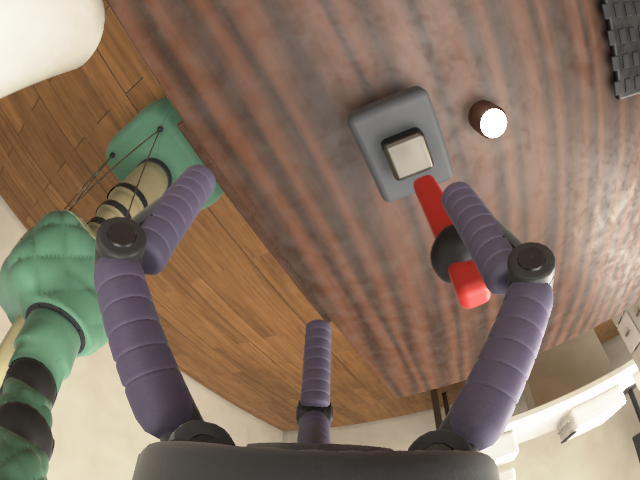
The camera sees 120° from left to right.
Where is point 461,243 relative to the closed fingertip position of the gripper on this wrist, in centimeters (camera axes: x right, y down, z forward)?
(10.1, 0.1, 7.7)

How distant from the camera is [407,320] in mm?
741

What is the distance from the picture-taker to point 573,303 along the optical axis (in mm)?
708

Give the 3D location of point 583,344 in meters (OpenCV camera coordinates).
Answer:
(2.404, 0.954, 1.941)

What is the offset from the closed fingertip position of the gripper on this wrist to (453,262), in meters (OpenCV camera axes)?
(0.096, 0.015, 0.081)

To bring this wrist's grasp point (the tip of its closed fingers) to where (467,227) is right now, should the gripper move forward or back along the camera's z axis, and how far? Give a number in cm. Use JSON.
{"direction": "back", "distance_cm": 4.0}

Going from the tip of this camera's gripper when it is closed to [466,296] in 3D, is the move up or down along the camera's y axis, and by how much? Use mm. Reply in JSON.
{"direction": "down", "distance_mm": 37}

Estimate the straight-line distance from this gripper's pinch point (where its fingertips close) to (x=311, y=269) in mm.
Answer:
514

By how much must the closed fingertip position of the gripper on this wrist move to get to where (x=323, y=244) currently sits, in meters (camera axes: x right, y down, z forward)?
(0.005, 0.007, 0.467)

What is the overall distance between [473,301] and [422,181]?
0.507 feet

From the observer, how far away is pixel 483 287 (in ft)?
0.611

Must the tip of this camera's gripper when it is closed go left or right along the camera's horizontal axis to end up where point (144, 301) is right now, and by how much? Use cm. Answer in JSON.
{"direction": "left", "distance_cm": 4.2}

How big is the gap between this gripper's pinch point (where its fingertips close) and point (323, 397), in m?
0.070

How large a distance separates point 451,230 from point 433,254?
0.92 inches

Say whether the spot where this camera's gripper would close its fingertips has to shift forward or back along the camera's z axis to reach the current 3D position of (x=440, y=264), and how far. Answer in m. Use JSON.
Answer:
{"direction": "forward", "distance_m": 0.089}

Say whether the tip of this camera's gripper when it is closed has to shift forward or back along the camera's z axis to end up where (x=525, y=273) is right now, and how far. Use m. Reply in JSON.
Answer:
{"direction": "back", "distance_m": 0.065}

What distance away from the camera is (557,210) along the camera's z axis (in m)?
0.516

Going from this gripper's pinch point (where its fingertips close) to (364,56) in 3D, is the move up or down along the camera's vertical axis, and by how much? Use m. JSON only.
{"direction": "up", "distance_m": 0.265}

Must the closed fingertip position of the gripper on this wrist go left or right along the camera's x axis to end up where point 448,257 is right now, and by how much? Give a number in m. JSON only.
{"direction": "right", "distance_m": 0.093}

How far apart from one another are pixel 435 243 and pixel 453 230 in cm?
1.8
